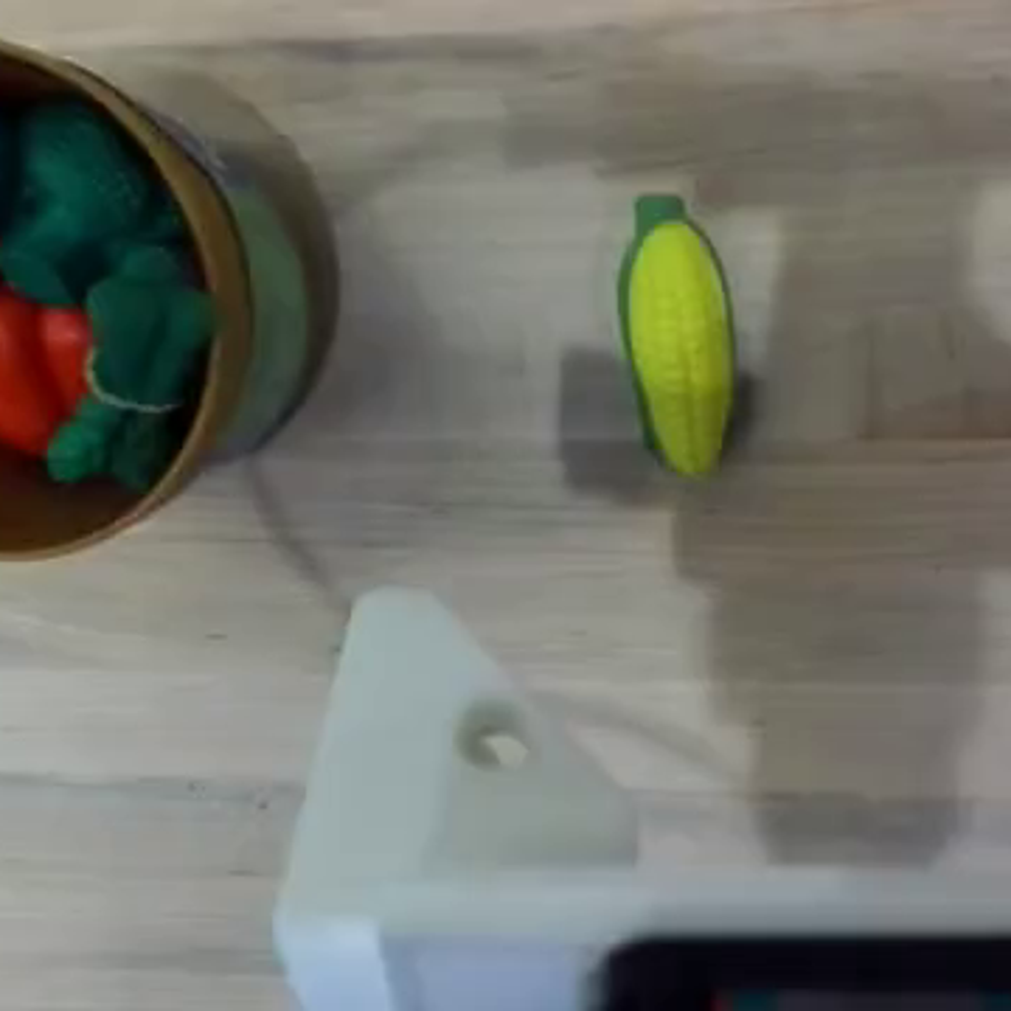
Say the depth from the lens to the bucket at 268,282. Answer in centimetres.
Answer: 31.6 cm
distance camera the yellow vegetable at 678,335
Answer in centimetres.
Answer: 32.9 cm
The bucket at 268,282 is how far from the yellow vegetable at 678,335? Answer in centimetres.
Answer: 12.9 cm
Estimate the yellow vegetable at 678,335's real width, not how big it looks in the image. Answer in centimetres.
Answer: 3.7 cm
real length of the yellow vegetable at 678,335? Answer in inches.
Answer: 3.7 in
